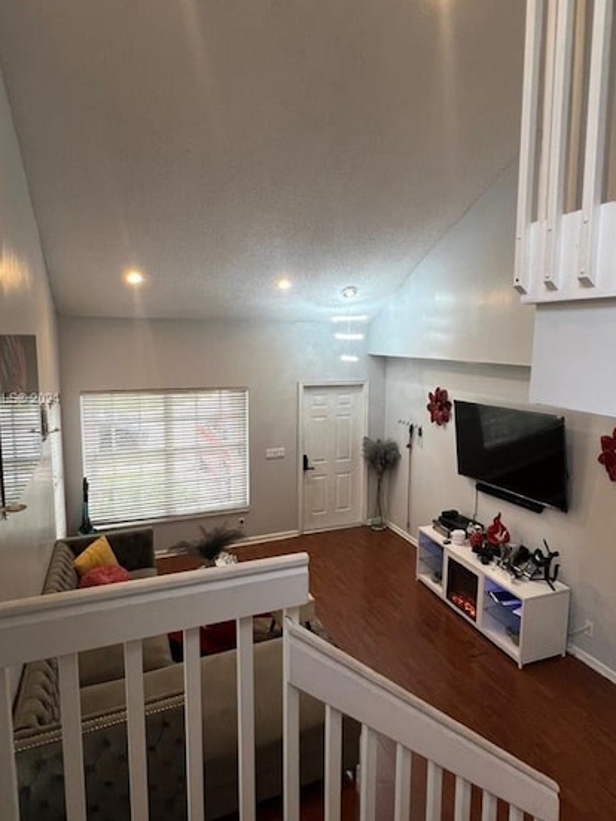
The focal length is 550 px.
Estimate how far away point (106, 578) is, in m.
3.869
